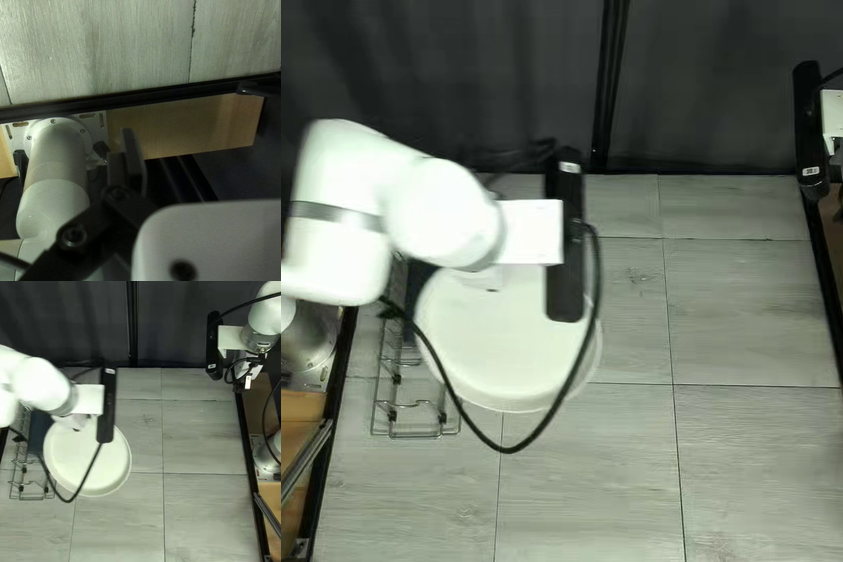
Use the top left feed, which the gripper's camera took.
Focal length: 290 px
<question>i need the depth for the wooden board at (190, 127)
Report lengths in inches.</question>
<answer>about 21.3in</answer>
